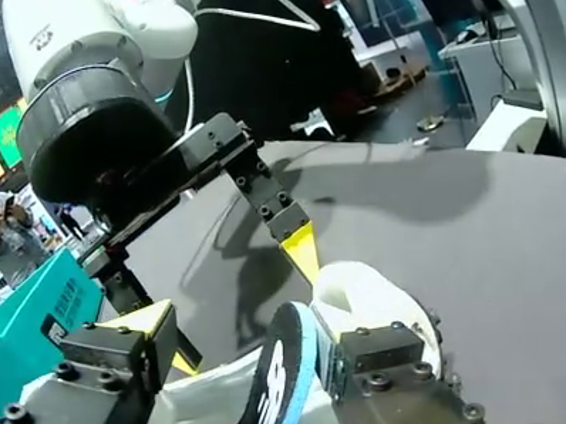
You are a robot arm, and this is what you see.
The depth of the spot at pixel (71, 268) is 19.9 inches.
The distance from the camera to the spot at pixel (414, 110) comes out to 104.5 inches.
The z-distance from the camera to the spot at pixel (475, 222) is 9.4 inches.
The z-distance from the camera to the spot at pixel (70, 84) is 3.6 inches.
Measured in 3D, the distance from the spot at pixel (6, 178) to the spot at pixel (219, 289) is 253.4 inches.
